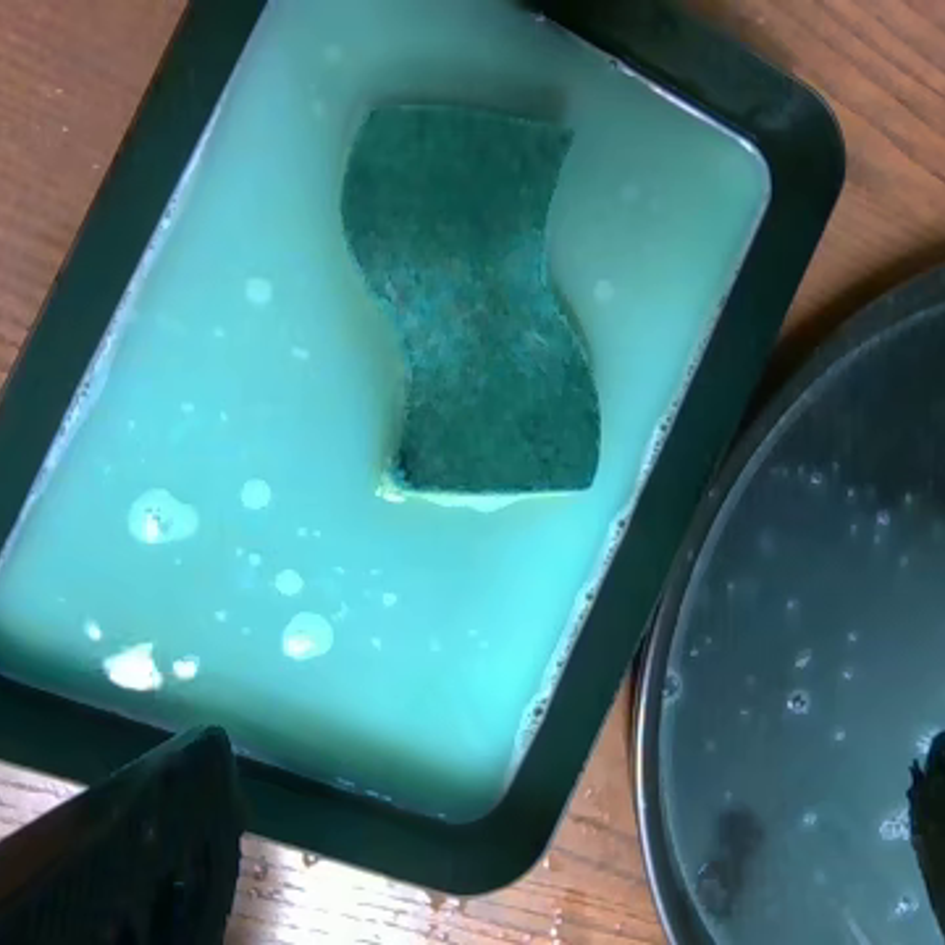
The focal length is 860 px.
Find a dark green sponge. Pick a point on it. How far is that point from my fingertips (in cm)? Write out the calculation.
Where the fingertips would meet: at (571, 775), depth ≈ 9.5 cm
Dark green sponge: at (473, 297), depth ≈ 25.0 cm
Ahead = object depth − fingertip depth = 25.0 − 9.5 = 15.5 cm
Right of the fingertips ≈ -3.0 cm
Down from the fingertips ≈ -8.5 cm
Straight-line distance = √(ahead² + right² + down²) = √(15.5² + (-3.0)² + (-8.5)²) = 17.9 cm
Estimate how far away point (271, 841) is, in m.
0.263
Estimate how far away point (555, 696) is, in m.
0.292
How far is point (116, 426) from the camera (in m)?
0.249
